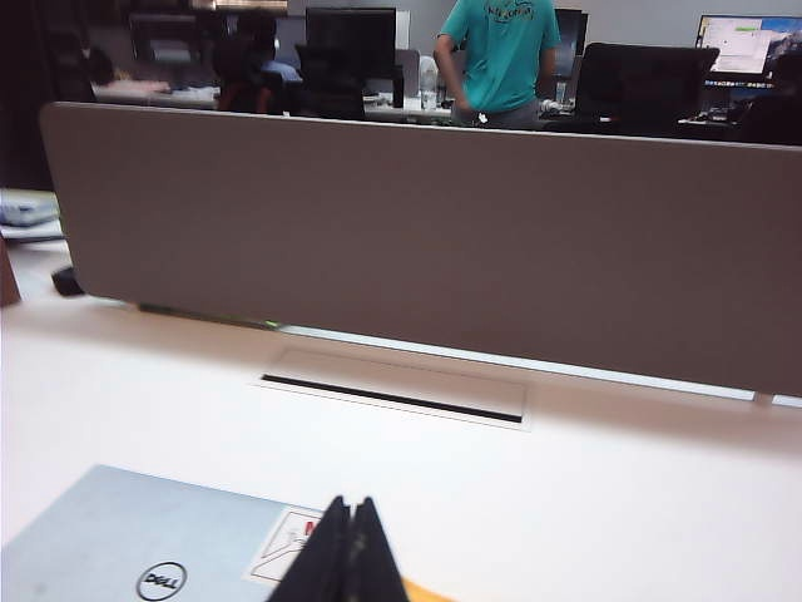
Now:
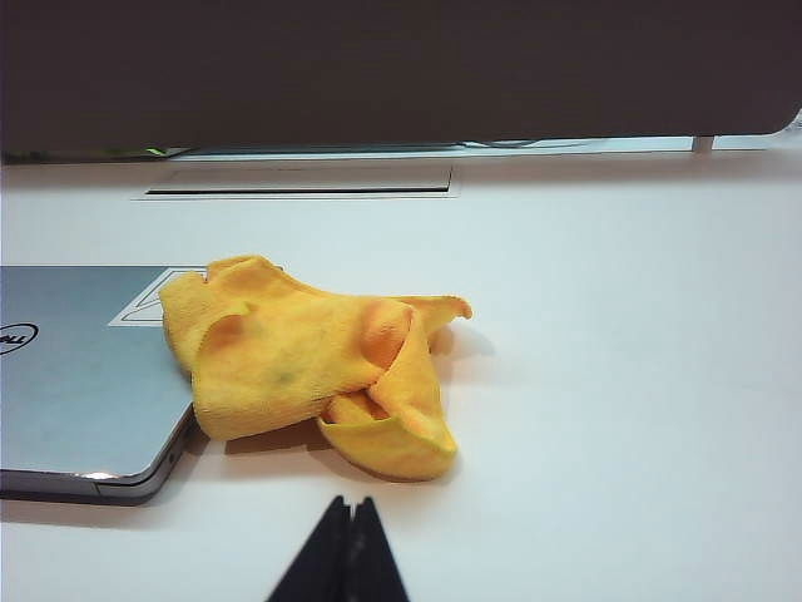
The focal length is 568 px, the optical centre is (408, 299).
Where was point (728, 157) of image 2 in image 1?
[787, 417]
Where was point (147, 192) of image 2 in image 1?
[261, 377]
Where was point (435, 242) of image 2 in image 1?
[508, 497]
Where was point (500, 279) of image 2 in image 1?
[565, 564]
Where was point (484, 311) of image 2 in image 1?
out of view
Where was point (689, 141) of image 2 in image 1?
[750, 393]
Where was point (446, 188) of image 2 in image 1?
[521, 418]
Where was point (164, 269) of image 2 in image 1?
[283, 507]
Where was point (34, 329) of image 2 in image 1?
[182, 571]
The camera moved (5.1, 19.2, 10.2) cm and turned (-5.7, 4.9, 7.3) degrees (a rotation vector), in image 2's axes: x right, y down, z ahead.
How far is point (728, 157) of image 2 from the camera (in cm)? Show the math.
In image 1: (787, 417)
Lens distortion: small
With the camera's turn undone = (787, 417) rotated by (5.7, -4.9, -7.3) degrees = (724, 312)
Shift in y = 312 - 157 = 155 px
Pixels from centre = 312 - 299 = 13 px
Depth = (focal length * move down - pixels from centre * move ahead) / shift = (568 * 19.2 - 13 * 10.2) / 155 = (10905.6 - 132.6) / 155 = 10773 / 155 = 69.5 cm
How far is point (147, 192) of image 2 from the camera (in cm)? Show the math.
In image 1: (261, 377)
Lens distortion: small
With the camera's turn undone = (261, 377) rotated by (5.7, -4.9, -7.3) degrees = (218, 343)
Shift in y = 343 - 192 = 151 px
Pixels from centre = 343 - 299 = 44 px
Depth = (focal length * move down - pixels from centre * move ahead) / shift = (568 * 19.2 - 44 * 10.2) / 151 = (10905.6 - 448.8) / 151 = 10456.8 / 151 = 69.3 cm
